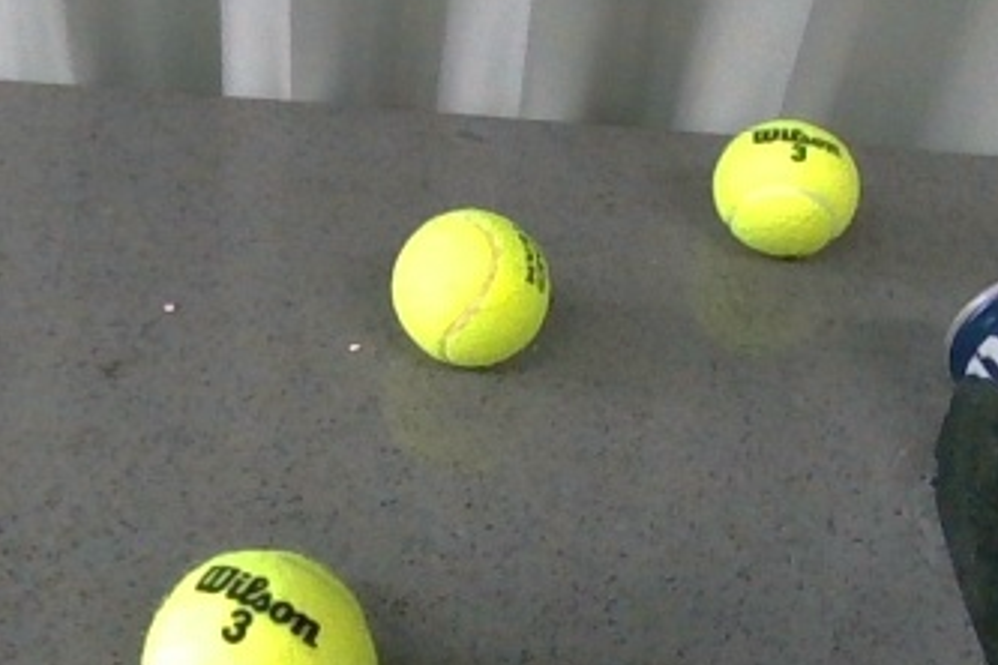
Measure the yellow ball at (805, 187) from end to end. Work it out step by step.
Actual size ≈ 6.8 cm
Endpoints: (714, 187), (858, 187)
Size in pixels = 858 - 714 = 144 px
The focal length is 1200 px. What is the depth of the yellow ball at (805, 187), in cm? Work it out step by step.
Depth = focal length * actual size / size in pixels = 1200 * 6.8 / 144 = 56.7 cm
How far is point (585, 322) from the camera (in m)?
0.551
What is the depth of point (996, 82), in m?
0.696
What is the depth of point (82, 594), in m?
0.407
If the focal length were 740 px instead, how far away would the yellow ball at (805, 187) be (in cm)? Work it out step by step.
Depth = focal length * actual size / size in pixels = 740 * 6.8 / 144 = 34.9 cm
